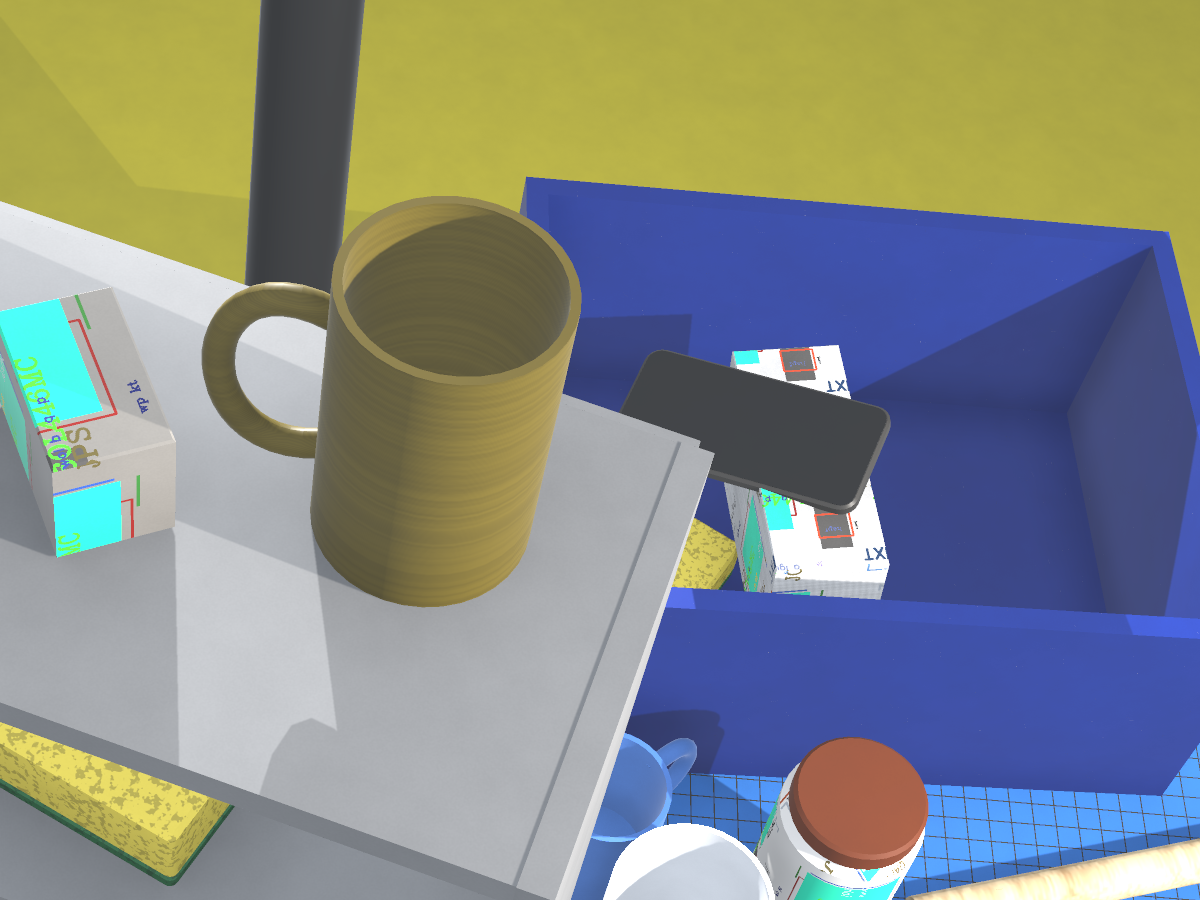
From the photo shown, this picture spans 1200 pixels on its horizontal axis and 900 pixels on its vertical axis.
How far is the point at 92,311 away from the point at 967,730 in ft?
2.357

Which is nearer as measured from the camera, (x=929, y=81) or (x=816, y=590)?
(x=816, y=590)

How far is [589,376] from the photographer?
1.479 m

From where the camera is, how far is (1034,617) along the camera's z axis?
1209 mm

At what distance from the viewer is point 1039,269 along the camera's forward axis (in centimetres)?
140.9

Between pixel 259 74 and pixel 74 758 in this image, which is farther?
pixel 259 74

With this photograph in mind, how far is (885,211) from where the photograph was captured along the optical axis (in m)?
1.377

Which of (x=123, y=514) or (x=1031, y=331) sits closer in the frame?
(x=123, y=514)

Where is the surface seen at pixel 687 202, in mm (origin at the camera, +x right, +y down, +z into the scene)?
(52, -147, 1356)

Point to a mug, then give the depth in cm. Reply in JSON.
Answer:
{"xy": [404, 432], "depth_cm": 64.2}

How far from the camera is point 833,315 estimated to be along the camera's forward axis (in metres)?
1.438

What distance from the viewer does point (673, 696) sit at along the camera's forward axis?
49.10 inches

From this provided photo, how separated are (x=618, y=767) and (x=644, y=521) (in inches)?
20.97

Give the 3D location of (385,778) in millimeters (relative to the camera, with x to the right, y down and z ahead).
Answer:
(-63, 97, 671)

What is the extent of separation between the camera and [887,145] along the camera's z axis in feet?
9.943

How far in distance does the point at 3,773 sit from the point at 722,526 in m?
0.702

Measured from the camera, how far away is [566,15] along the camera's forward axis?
10.130 ft

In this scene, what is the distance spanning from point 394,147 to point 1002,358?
153.7 cm

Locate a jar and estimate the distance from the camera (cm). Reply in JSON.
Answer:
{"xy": [844, 824], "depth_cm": 115.8}
